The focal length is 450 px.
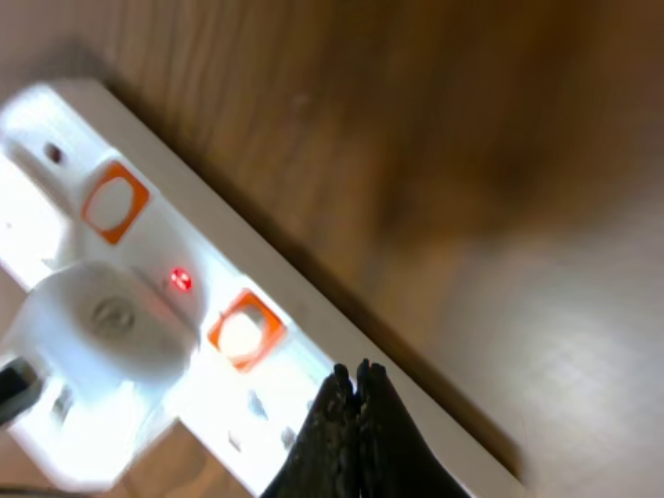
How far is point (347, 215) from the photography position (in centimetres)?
12.5

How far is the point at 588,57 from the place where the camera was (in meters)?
0.085

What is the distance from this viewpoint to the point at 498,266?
11.1 cm

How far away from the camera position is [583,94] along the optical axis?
88 mm

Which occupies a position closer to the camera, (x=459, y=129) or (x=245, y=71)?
(x=459, y=129)

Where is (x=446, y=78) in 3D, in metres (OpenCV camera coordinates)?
(0.026, -0.038, 0.100)

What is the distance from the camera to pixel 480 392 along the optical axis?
0.125m

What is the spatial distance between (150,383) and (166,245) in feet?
0.129

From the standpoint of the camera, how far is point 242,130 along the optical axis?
131 mm

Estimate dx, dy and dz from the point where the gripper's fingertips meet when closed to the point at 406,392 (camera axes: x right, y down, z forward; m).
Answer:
(0.020, 0.007, 0.034)

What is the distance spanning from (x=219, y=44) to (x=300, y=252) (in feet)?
0.207

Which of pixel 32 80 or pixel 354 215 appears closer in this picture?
pixel 354 215

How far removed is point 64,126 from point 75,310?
0.192ft

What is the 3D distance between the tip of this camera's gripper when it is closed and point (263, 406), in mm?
45

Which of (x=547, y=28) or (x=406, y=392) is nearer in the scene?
(x=547, y=28)

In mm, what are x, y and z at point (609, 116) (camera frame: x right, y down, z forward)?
(55, -26, 88)

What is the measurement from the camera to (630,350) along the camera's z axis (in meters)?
0.102

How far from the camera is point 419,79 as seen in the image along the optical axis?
4.04 inches

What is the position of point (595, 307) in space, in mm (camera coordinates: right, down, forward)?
(61, 14, 102)

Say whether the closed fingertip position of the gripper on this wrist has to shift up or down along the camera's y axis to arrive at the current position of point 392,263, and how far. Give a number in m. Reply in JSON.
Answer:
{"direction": "up", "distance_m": 0.030}

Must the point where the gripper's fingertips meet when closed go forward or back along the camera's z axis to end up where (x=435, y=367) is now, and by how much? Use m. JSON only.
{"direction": "forward", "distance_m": 0.035}

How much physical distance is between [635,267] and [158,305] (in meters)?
0.117

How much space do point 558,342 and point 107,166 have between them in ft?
0.431

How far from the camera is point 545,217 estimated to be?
0.100m

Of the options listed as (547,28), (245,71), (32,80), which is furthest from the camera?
(32,80)

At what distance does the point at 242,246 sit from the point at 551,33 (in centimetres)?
9.2

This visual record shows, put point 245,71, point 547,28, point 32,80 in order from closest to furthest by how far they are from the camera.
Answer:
point 547,28
point 245,71
point 32,80
